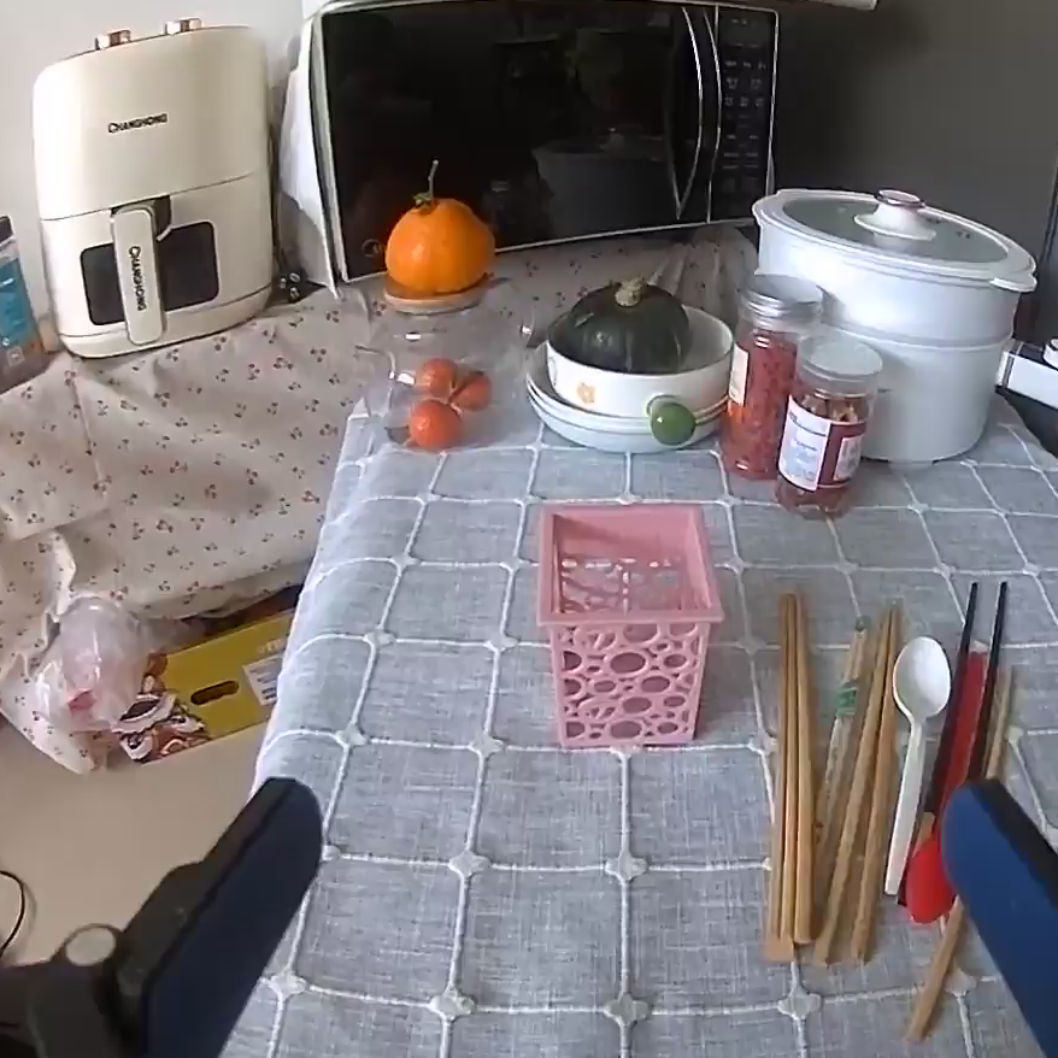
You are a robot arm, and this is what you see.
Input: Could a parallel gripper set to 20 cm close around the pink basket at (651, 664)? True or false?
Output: true
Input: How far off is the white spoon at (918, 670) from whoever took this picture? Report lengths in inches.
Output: about 15.5 in
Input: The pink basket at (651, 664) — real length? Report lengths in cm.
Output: about 11.6 cm
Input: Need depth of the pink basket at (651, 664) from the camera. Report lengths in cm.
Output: about 32.2 cm
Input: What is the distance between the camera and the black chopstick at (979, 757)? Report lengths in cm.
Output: about 35.1 cm
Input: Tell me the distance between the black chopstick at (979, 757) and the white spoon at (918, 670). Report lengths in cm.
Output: about 6.4 cm
